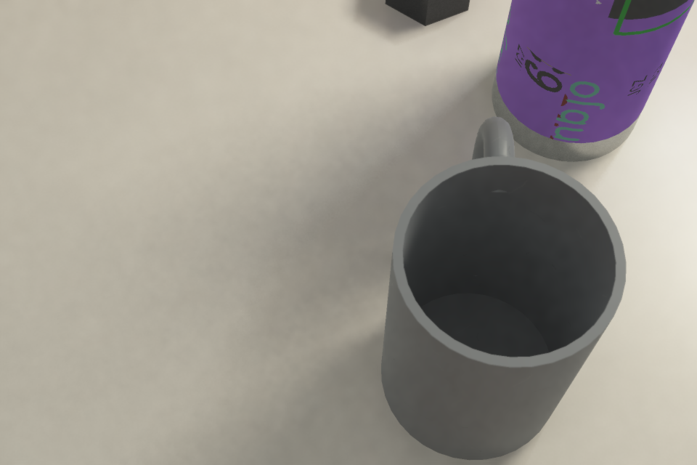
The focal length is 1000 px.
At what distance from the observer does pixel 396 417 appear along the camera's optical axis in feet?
1.23

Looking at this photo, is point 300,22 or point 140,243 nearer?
point 140,243

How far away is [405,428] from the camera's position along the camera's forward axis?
14.67 inches

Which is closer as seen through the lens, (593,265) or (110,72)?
(593,265)

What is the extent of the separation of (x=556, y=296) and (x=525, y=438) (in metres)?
0.05

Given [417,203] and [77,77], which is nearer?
[417,203]

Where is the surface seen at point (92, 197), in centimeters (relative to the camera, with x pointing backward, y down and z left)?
(-41.8, -1.4, 10.7)

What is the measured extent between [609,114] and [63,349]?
233mm

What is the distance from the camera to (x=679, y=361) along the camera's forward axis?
1.269ft

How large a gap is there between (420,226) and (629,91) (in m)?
0.12

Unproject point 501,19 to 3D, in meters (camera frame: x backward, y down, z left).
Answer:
(-0.461, -0.098, -0.070)

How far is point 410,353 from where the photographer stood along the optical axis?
0.31m

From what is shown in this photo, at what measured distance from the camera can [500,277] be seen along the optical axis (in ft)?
1.24

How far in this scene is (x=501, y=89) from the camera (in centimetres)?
42.1

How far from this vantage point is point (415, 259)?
34.1 centimetres

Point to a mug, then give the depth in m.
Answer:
(496, 294), 0.391 m

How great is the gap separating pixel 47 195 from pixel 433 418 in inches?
7.51

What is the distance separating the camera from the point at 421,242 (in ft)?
1.09
